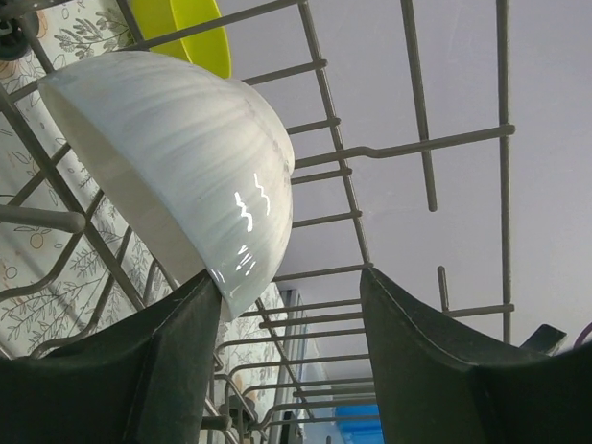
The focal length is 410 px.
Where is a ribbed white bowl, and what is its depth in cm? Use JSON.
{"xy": [176, 134], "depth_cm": 12.1}
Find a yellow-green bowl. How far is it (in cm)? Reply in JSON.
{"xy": [170, 7], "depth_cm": 29.6}
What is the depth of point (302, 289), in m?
0.738
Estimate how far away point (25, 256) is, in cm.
20.7
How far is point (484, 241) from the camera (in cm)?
64.3
